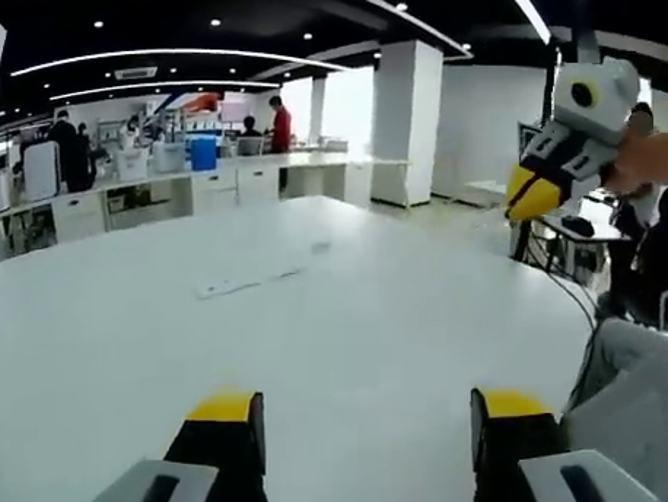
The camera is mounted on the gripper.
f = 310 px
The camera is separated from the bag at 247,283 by 63 cm.
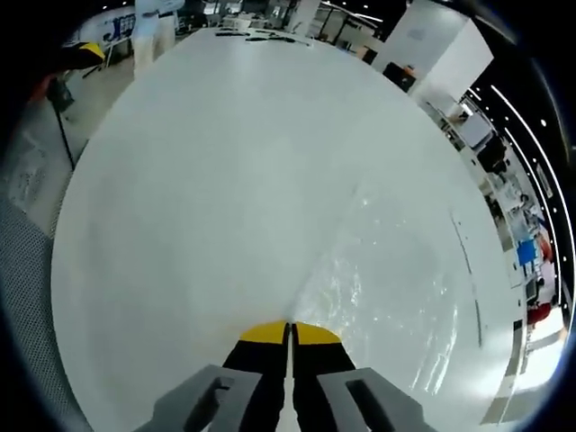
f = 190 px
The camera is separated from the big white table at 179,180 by 14 cm.
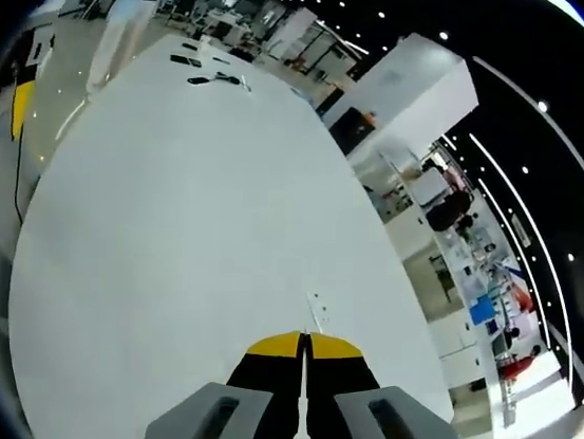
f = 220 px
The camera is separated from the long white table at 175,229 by 35 cm.
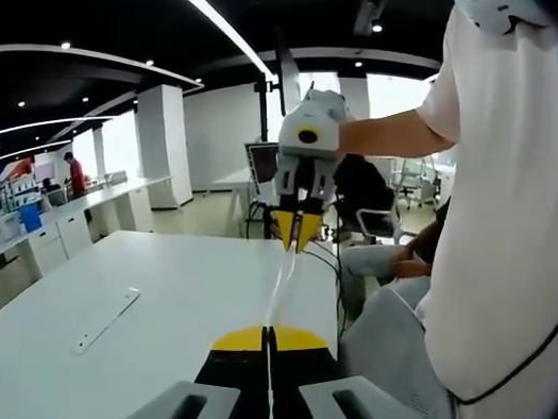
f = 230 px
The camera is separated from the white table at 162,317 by 49 cm.
